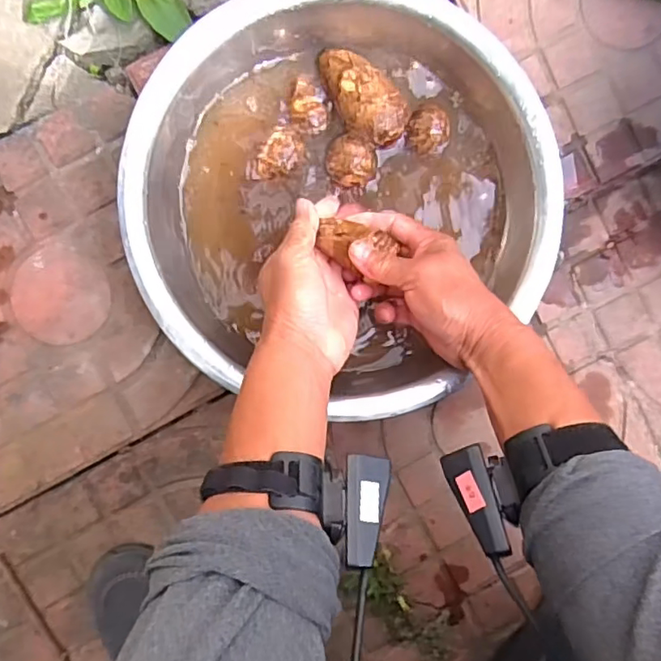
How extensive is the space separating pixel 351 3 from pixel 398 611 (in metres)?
0.542

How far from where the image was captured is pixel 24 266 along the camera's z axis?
1.724 ft

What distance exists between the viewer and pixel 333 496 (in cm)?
35.5

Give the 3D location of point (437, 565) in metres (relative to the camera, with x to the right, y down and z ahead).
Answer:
(0.105, 0.228, 0.559)

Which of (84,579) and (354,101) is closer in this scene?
(354,101)

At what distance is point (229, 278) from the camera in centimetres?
50.8

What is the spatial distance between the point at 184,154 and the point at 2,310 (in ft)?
0.727

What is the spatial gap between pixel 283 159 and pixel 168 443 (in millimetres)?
280

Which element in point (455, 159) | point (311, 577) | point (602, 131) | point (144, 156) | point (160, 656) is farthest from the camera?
point (602, 131)

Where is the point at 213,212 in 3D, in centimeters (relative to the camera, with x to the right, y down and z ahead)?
(-10.0, -10.1, 49.6)

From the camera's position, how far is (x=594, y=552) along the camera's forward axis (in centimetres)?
29.5

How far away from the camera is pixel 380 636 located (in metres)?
0.563

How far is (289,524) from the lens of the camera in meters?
0.312

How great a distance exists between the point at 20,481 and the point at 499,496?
16.65 inches

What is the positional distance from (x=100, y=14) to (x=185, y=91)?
144mm

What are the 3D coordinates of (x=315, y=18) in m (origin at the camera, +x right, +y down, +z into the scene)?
(-0.012, -0.259, 0.479)

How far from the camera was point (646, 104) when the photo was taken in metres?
0.550

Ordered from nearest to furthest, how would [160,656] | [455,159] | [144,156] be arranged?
[160,656]
[144,156]
[455,159]

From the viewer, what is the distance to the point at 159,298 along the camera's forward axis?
448 mm

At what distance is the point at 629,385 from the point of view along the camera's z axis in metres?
0.576

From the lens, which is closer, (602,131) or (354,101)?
(354,101)

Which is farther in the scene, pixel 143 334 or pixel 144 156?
pixel 143 334

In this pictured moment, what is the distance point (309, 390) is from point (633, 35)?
0.476 meters
